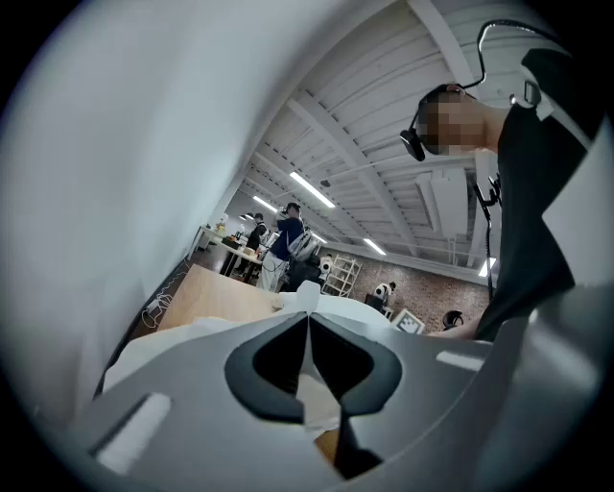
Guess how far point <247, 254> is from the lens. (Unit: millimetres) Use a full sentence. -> Looking through the camera, point <247, 254> is about 2088 millimetres away.
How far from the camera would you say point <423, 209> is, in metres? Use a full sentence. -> Point <423, 209> has a depth from the camera of 2.579 metres.
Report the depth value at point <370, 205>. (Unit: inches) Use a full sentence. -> Seen from the camera, point <370, 205> lies at a depth of 137.9 inches.
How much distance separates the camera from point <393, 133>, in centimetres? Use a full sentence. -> Point <393, 133> sits 151.2 centimetres from the camera.
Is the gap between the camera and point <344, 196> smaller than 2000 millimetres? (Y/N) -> N
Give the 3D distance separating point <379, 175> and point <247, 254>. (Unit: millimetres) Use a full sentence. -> Between point <379, 175> and point <247, 254>, the distance is 2693 millimetres.
